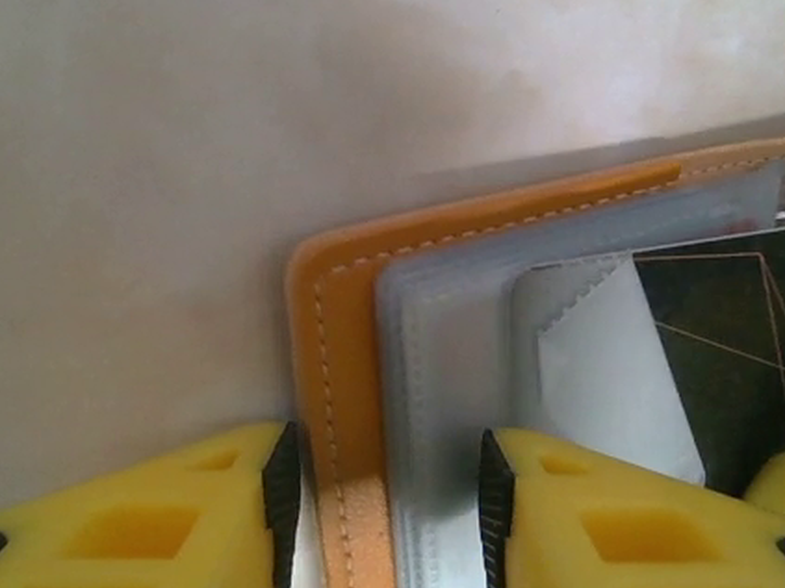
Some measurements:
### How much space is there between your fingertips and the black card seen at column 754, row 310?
5.4 cm in a straight line.

